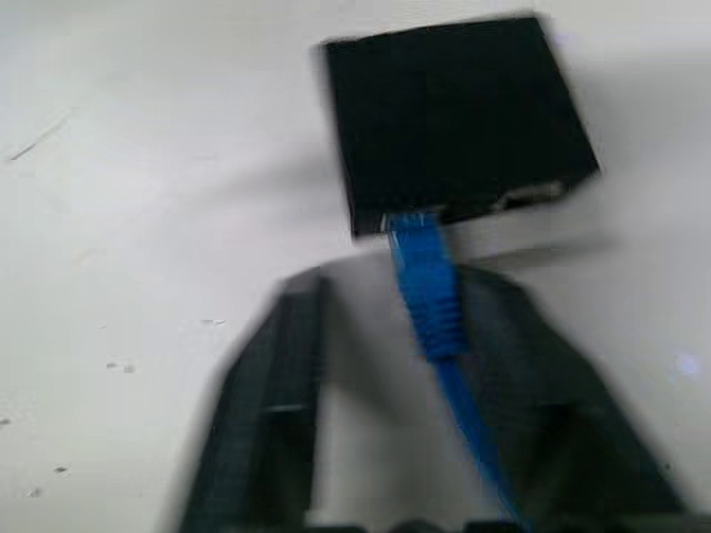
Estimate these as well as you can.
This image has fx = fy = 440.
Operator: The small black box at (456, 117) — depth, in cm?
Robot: 8.9 cm
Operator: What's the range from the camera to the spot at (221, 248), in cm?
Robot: 10.3 cm
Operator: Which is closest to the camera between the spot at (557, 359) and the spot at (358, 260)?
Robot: the spot at (557, 359)
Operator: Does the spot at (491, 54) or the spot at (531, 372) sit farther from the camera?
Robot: the spot at (491, 54)
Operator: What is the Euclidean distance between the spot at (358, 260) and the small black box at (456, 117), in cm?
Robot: 3.8 cm
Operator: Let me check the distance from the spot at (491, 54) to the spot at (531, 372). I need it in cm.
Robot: 6.6 cm
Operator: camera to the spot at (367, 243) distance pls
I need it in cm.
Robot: 10.4 cm
